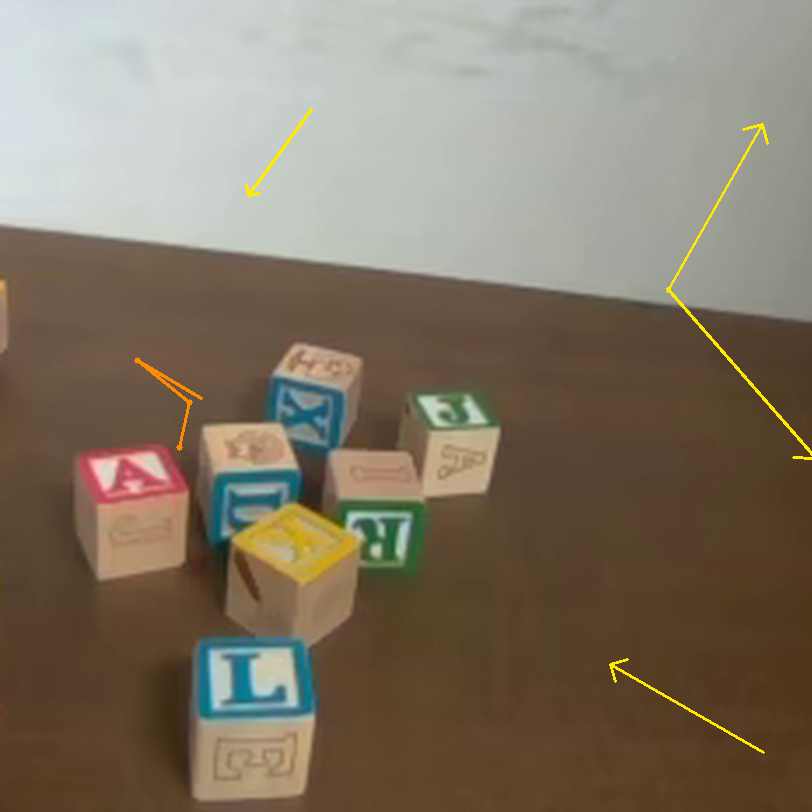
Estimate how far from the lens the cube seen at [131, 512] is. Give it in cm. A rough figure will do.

Along the camera's viewing axis, the cube seen at [131, 512] is 37cm out.

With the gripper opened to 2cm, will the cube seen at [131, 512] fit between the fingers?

no

